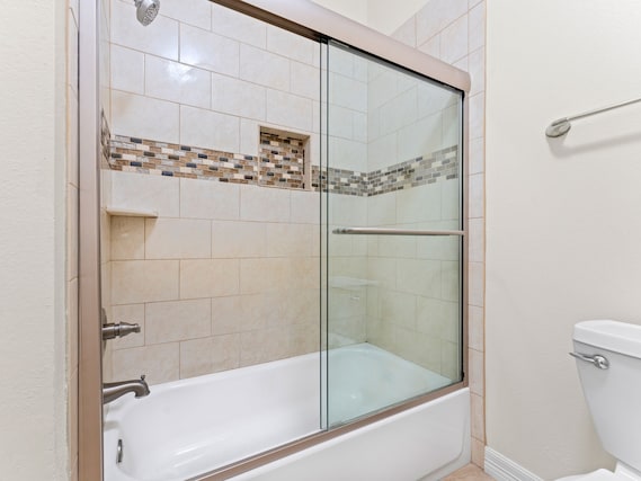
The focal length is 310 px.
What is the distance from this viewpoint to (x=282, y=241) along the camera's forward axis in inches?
72.2

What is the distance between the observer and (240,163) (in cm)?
170

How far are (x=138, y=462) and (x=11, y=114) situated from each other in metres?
1.35

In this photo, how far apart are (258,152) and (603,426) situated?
175cm

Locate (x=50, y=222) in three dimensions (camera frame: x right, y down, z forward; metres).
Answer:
(-0.48, -0.03, 0.54)

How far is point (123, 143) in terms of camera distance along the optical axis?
139cm

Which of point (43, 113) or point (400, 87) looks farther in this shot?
point (400, 87)

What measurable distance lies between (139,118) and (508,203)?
1680 millimetres

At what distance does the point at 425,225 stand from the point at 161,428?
1483 mm

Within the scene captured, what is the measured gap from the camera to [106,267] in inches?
48.8

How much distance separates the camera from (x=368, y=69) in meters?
1.27

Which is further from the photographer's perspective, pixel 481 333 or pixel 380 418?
pixel 481 333

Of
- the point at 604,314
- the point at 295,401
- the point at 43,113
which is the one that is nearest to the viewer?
the point at 43,113

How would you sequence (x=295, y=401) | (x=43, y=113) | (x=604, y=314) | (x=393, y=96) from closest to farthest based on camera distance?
(x=43, y=113) → (x=604, y=314) → (x=393, y=96) → (x=295, y=401)

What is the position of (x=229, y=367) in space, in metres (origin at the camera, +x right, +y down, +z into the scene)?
(-0.49, 0.68, 1.65)

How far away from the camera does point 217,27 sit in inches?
63.5

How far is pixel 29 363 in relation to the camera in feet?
1.70

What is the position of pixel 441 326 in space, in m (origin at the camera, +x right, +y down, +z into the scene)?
(0.57, 0.41, 1.53)

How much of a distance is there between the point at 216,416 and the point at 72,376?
1039 mm

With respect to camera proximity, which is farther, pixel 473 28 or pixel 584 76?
pixel 473 28

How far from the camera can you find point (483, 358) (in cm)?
145

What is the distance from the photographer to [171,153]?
4.94ft

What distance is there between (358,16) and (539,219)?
1.81 m
